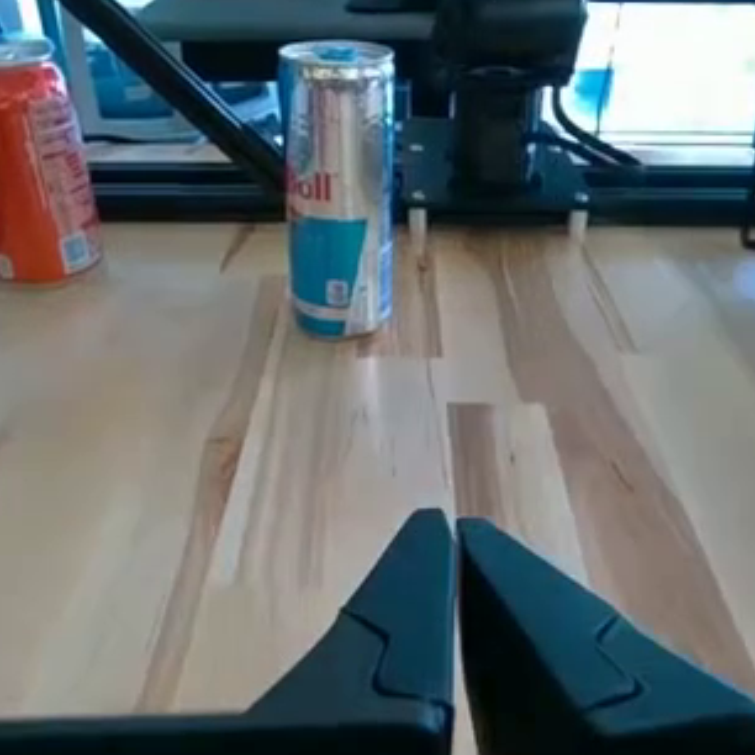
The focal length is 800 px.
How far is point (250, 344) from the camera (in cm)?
41.0
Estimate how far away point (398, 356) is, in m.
0.40
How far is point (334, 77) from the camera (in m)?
0.34
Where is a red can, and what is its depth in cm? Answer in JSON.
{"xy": [13, 127], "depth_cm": 40.6}
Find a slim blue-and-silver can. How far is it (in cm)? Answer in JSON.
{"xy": [336, 72], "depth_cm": 34.5}
